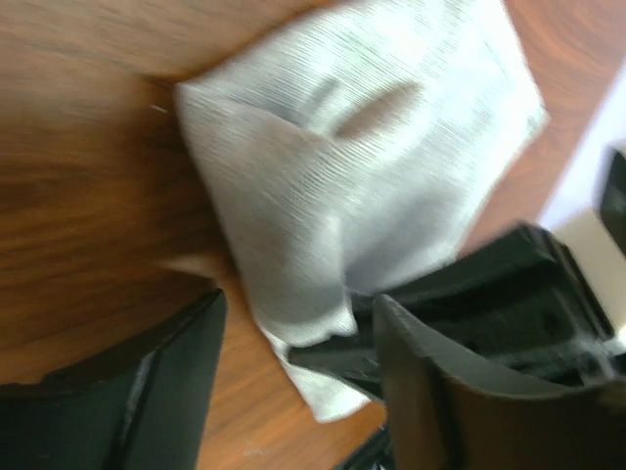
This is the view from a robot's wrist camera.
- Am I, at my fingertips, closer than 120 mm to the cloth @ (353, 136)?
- Yep
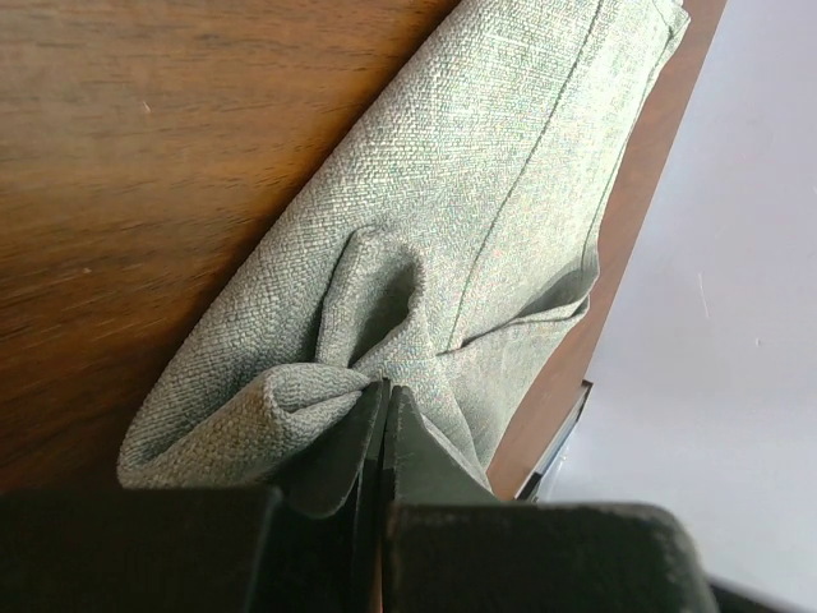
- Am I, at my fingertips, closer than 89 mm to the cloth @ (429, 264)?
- Yep
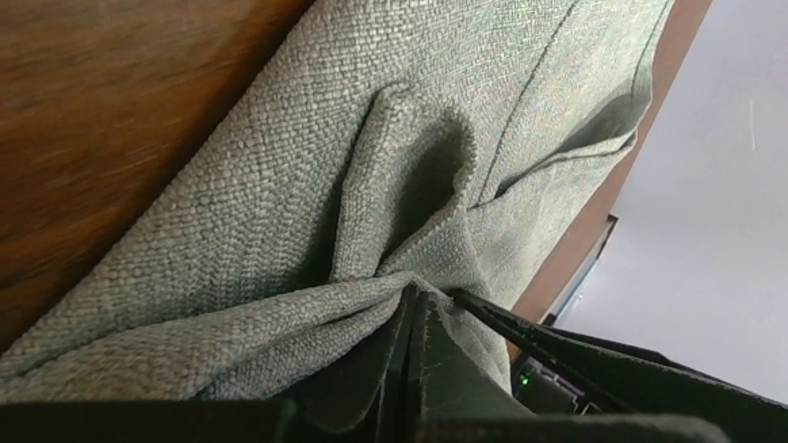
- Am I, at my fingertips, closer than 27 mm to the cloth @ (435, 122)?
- Nope
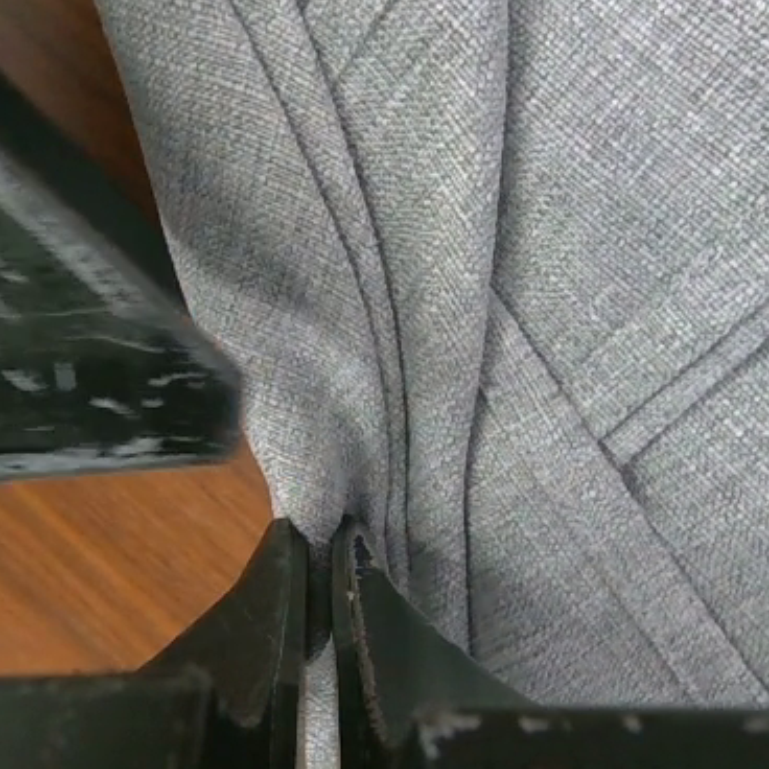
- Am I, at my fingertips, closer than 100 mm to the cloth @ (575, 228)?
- Yep
